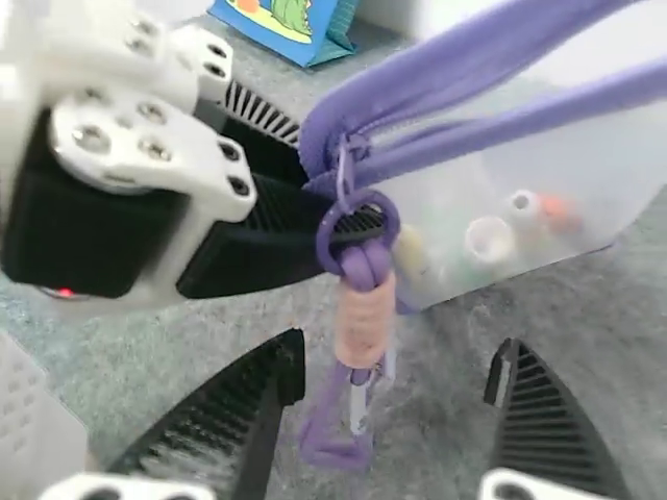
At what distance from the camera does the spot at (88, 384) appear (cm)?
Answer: That's 26.6 centimetres.
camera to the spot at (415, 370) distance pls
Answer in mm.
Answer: Estimated at 265 millimetres.
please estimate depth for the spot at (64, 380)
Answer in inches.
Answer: Approximately 10.6 inches.
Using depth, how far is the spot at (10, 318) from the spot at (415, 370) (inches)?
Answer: Estimated: 10.1 inches.
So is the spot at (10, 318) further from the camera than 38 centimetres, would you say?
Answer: No.
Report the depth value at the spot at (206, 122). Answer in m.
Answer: The camera is 0.115 metres from the spot at (206, 122).
